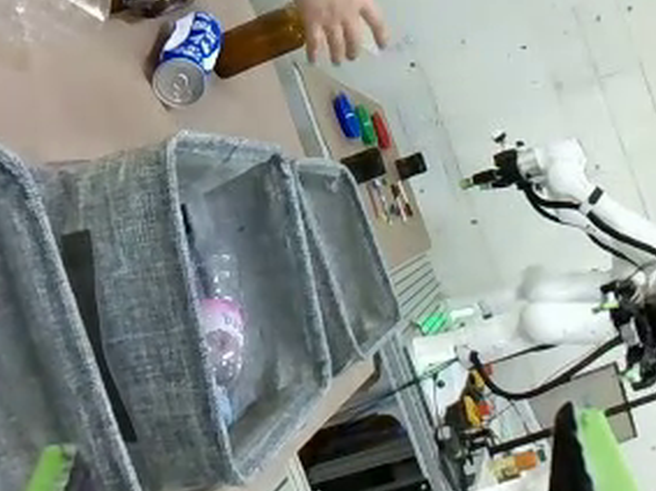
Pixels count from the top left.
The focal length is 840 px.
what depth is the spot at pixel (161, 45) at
About 0.84 metres
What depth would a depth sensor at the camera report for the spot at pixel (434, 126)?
About 3.59 metres
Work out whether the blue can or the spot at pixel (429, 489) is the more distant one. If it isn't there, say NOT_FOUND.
The spot at pixel (429, 489)
